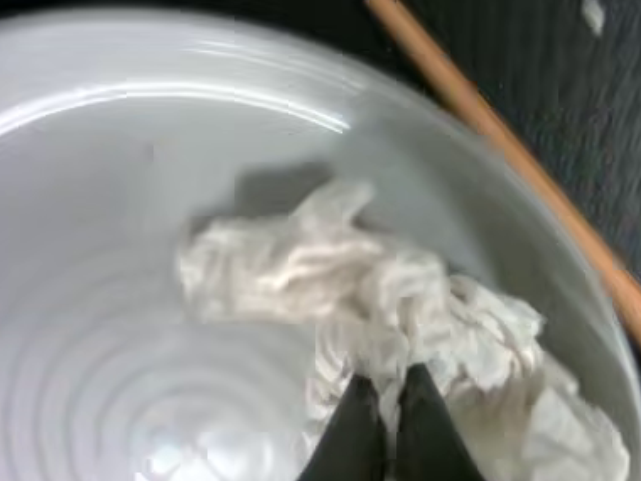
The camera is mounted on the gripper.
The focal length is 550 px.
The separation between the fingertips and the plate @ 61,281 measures 74 millimetres.
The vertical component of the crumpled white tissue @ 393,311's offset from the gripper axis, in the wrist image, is 7 millimetres up.
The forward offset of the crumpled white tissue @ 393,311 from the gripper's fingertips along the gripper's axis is 13 millimetres.
